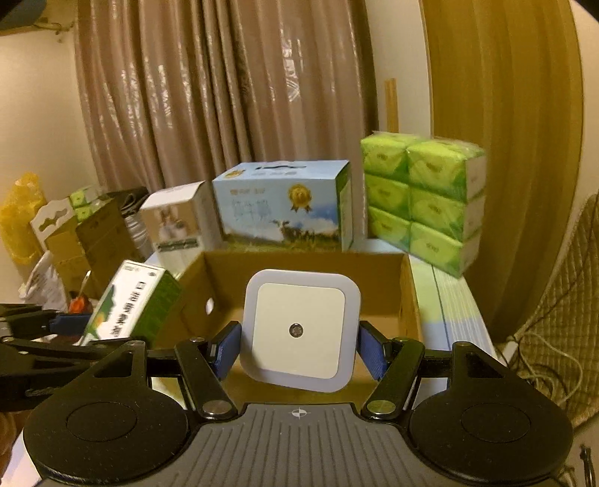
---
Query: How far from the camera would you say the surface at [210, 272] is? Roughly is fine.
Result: 18 in.
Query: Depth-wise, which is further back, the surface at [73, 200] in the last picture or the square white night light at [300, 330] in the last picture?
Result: The surface at [73, 200] in the last picture.
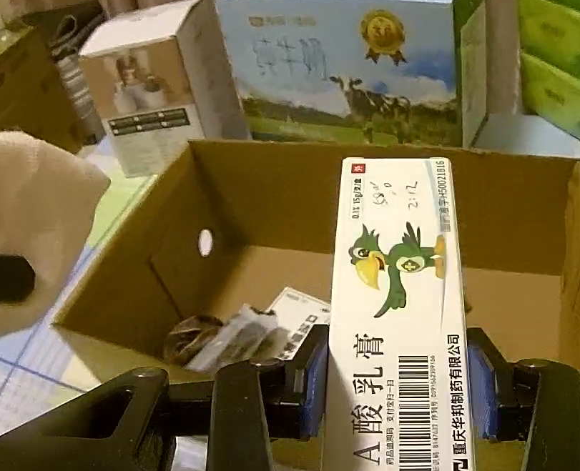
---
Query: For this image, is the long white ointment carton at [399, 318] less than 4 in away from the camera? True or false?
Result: False.
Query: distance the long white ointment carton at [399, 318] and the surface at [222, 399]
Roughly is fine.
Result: 2 in.
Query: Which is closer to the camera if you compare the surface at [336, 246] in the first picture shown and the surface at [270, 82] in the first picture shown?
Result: The surface at [336, 246] in the first picture shown.
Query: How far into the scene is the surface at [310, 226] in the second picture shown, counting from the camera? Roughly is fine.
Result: 19 in.
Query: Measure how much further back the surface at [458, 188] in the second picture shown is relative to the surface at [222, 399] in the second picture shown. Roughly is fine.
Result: 12 in.
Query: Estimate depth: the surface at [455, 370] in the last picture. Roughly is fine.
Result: 5 in.
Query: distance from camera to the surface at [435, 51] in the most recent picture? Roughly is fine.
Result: 18 in.
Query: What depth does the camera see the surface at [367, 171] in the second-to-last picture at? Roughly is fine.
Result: 23 in.
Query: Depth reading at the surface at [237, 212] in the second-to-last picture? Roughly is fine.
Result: 23 in.
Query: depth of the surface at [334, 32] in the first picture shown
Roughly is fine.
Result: 39 in.
